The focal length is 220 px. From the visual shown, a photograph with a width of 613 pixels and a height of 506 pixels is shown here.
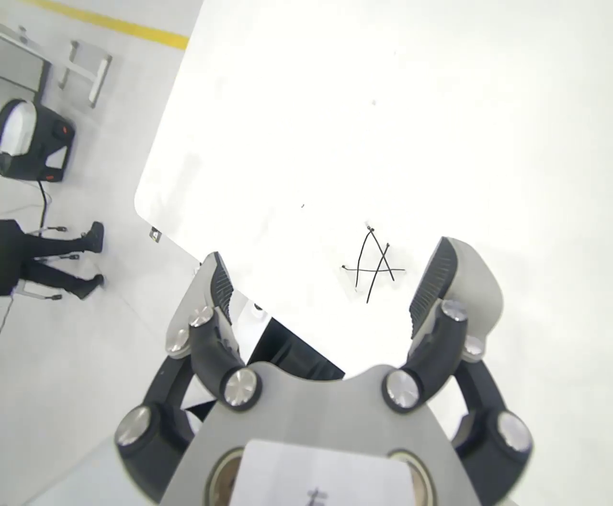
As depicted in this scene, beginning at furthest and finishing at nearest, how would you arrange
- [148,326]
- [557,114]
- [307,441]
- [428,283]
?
[148,326], [557,114], [428,283], [307,441]

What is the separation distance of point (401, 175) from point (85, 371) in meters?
2.975

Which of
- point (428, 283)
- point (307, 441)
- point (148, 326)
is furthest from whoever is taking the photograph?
point (148, 326)

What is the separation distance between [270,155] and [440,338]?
42.2 centimetres

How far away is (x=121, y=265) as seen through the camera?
1714 mm

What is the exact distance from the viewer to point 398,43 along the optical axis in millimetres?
339

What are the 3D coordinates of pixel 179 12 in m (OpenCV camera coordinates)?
(-1.061, -1.641, 1.556)

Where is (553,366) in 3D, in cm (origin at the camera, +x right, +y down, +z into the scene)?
(27.5, 15.6, 25.6)

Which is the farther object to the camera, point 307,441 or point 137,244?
point 137,244

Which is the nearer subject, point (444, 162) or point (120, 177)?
point (444, 162)

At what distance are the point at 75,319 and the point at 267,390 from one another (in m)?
3.040

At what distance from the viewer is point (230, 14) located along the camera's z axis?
18.60 inches

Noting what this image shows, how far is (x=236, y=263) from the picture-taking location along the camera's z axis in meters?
0.434

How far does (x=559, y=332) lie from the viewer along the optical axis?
255 millimetres

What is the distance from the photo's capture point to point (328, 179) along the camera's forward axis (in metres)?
0.371

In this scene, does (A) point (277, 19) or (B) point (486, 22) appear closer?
(B) point (486, 22)

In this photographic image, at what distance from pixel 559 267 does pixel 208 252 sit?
0.573m

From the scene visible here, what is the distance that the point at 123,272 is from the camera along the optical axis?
1.701 metres

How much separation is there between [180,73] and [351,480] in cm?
74.4

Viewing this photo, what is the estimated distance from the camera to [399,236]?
1.068 feet

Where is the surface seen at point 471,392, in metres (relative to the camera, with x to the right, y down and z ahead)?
(0.050, 0.053, 0.073)

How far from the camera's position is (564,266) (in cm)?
25.5

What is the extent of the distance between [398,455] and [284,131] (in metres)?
0.450
